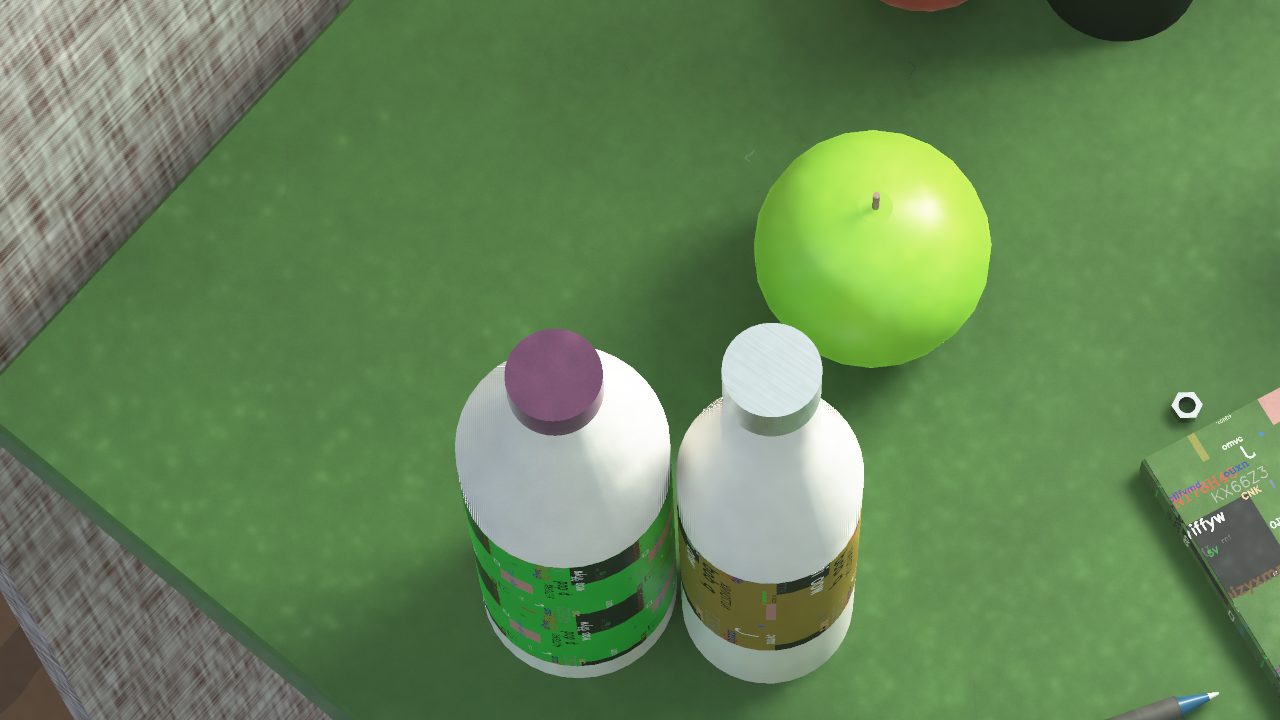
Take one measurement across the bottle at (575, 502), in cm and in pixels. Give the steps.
True size ≈ 6.7 cm
Endpoints: (465, 510), (672, 496)
Size in the image = sqrt((672 - 465)^2 + (510 - 496)^2) = 207 px
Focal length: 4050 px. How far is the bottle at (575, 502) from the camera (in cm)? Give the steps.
Depth = focal length * true size / size in the image = 4050 * 6.7 / 207 = 131.1 cm
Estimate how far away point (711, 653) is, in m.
1.40
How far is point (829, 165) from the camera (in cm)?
140.2
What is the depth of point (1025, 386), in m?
1.45
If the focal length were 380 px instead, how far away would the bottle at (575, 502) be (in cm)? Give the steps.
Depth = focal length * true size / size in the image = 380 * 6.7 / 207 = 12.3 cm
